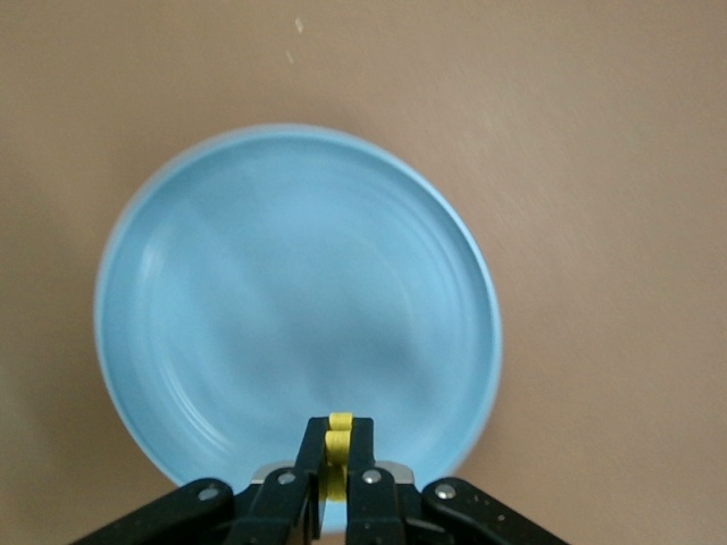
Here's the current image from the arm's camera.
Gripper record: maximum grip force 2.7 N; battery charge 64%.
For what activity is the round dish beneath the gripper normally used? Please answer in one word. Eating
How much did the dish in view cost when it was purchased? The purchase price of the dish cannot be determined from the photo.
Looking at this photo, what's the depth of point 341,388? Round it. 23 cm.
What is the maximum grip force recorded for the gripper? 2.7 N
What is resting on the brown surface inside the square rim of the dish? The dish has a round rim rather than a square one, and nothing appears to be resting inside it.
